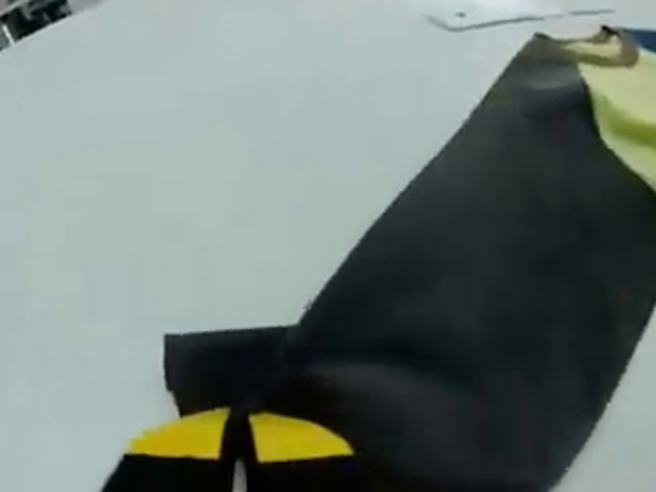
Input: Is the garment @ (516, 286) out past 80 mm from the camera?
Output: Yes
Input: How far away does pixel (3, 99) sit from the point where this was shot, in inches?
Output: 16.6 in
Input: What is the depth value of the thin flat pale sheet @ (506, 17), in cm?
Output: 36.5 cm
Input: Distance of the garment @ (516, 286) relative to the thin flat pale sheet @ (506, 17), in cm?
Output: 33.8 cm
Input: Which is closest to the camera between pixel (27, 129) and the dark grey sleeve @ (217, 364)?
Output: The dark grey sleeve @ (217, 364)
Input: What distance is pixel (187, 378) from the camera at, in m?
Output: 0.151 m
